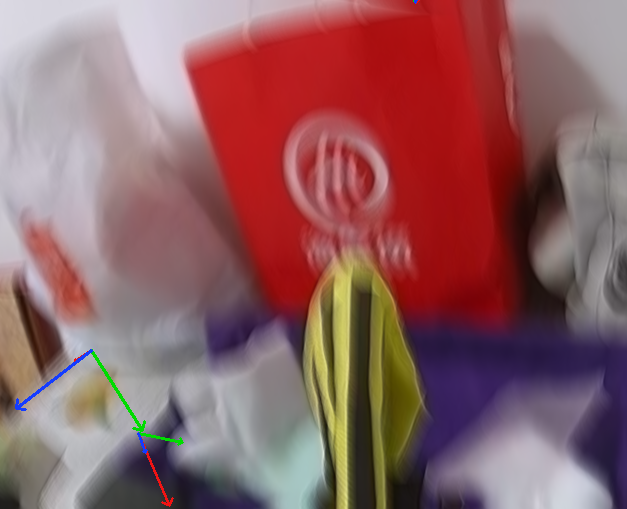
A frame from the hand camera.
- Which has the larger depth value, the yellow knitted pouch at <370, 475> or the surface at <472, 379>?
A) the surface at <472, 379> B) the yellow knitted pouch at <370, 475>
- A
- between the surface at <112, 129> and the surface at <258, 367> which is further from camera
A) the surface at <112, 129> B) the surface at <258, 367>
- A
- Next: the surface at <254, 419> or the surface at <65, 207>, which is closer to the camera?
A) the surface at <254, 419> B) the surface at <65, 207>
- A
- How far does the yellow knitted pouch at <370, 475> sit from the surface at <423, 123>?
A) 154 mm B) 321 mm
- B
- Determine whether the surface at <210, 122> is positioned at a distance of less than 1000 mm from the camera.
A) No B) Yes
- B
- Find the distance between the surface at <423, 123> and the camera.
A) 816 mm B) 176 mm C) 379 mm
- C
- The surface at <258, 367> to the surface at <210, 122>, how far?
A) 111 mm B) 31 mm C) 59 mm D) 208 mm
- D
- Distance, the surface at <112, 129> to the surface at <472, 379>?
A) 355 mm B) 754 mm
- A
